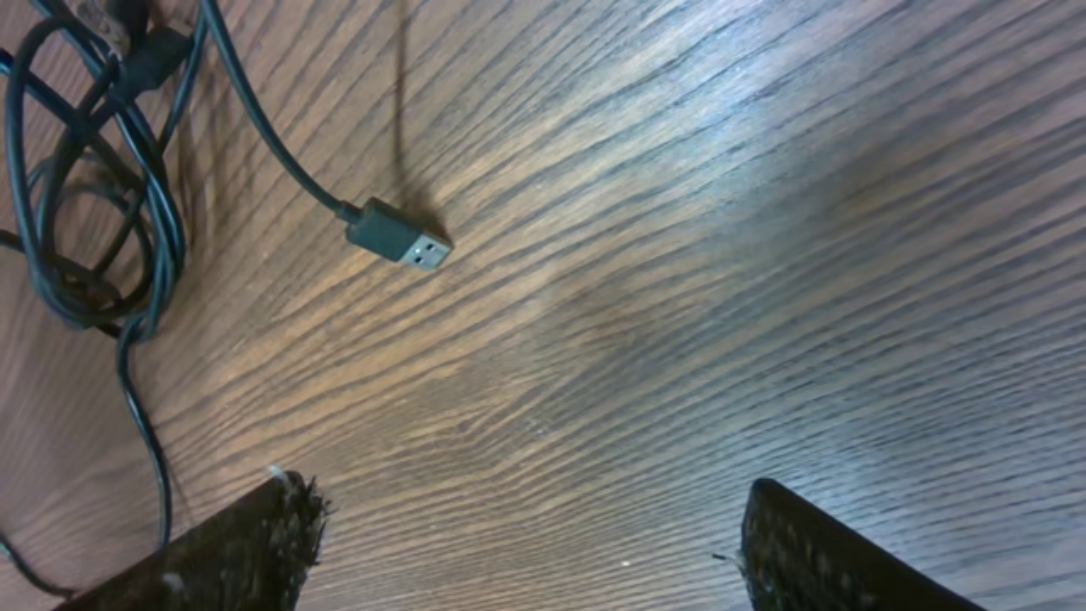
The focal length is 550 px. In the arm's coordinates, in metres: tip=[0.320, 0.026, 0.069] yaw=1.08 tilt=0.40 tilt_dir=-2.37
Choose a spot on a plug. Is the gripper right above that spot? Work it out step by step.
Plug: pixel (391, 235)
Spot straight below the gripper: (639, 344)
Error right in the picture ~ -0.074 m
Error up in the picture ~ 0.030 m
Picture right, in the arm's axes = (cos(yaw), sin(yaw)) = (cos(1.08), sin(1.08)) = (0.471, 0.882)
Picture up, in the arm's axes = (-sin(yaw), cos(yaw)) = (-0.882, 0.471)
Move = error right * picture right + error up * picture up = -0.074 * (0.471, 0.882) + 0.030 * (-0.882, 0.471) = (-0.061, -0.051) m
Target = tip + move = (0.320, 0.026) + (-0.061, -0.051) = (0.259, -0.025) m
Length of the move = sqrt((-0.061)**2 + (-0.051)**2) = 0.080 m
Lined up (within 0.02 m)? 0.080 >= 0.02, so no
